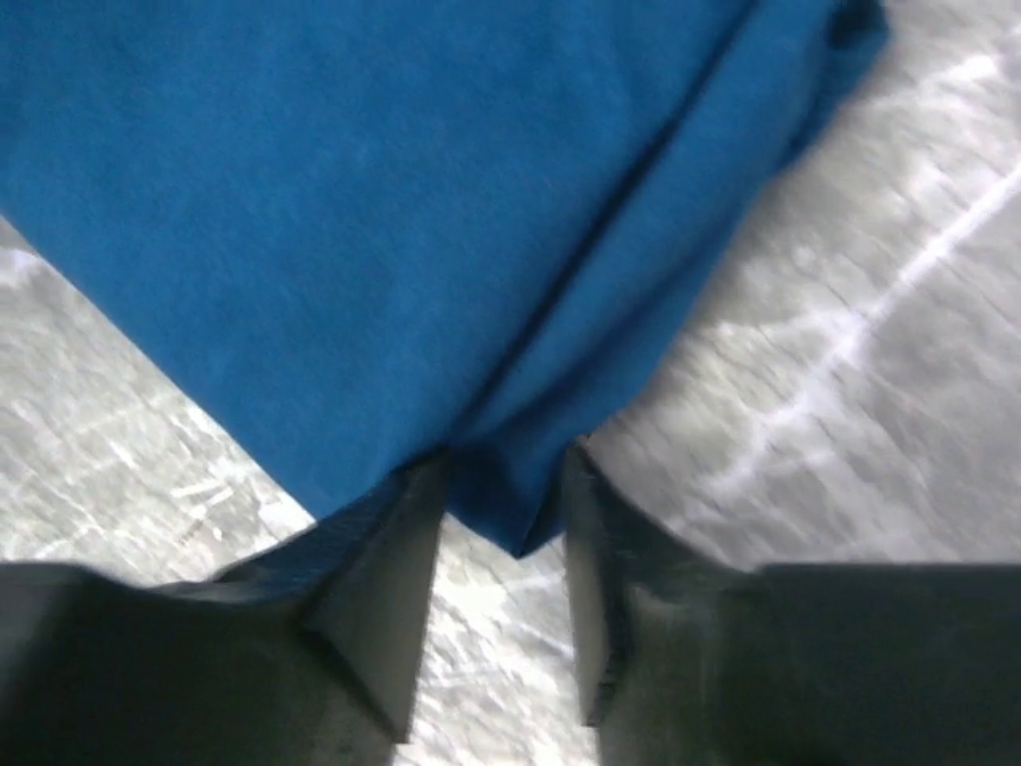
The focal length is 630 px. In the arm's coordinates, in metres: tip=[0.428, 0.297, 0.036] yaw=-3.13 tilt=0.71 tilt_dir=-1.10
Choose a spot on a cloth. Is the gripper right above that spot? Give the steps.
Cloth: at (394, 230)
Spot straight below the gripper: (500, 457)
Gap right in the picture ≈ -0.009 m
Gap up in the picture ≈ 0.053 m
Picture right, in the arm's axes = (cos(yaw), sin(yaw)) = (cos(-3.13), sin(-3.13)) = (-1.000, -0.012)
Picture up, in the arm's axes = (-sin(yaw), cos(yaw)) = (0.012, -1.000)
Move = gap right * picture right + gap up * picture up = -0.009 * (-1.000, -0.012) + 0.053 * (0.012, -1.000) = (0.010, -0.053) m
Target = tip + move = (0.428, 0.297) + (0.010, -0.053) = (0.438, 0.244) m
Length of the move = sqrt(0.010^2 + (-0.053)^2) = 0.054 m
Lined up (within 0.02 m)? 0.054 >= 0.02, so no
